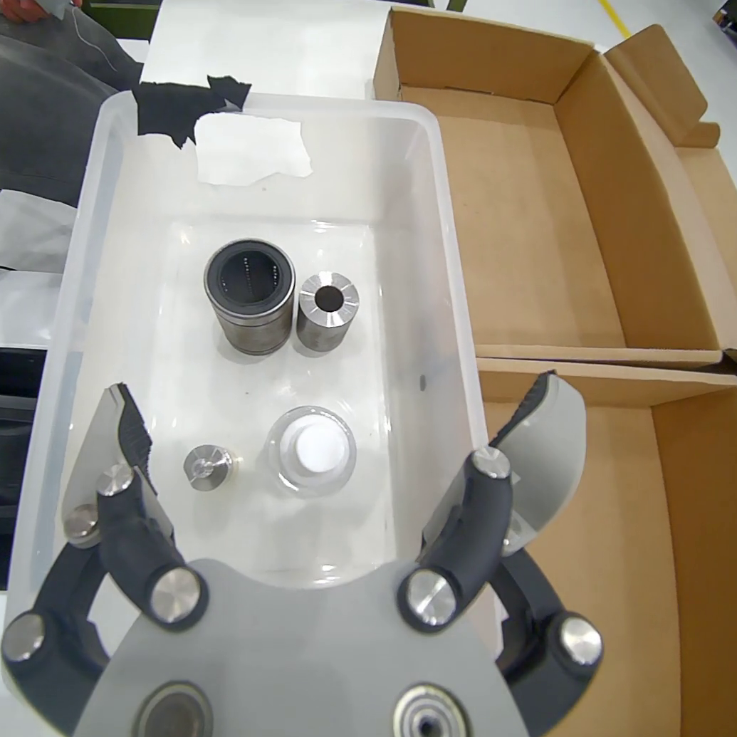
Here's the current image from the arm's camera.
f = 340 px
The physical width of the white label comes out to 44 mm.
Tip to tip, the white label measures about 71 mm.
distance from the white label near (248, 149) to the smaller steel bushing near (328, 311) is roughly 120 mm
